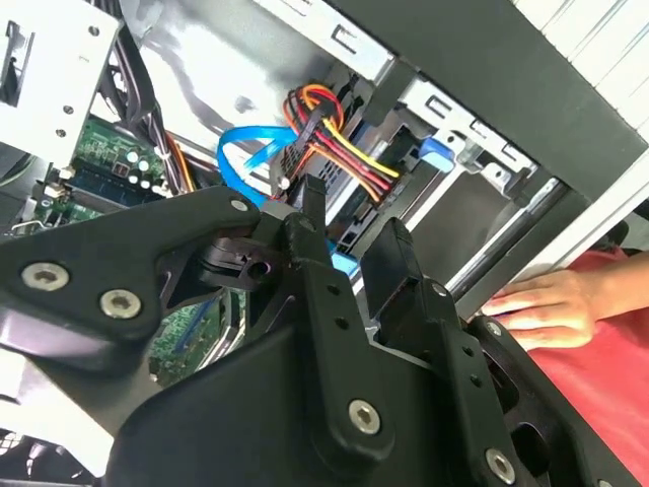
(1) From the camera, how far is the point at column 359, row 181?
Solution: Approximately 19.4 centimeters
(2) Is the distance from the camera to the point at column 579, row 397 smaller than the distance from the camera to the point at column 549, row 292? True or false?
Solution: False
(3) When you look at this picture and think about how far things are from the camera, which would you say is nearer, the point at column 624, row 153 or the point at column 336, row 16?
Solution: The point at column 336, row 16
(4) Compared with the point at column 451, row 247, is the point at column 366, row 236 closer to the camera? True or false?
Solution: True
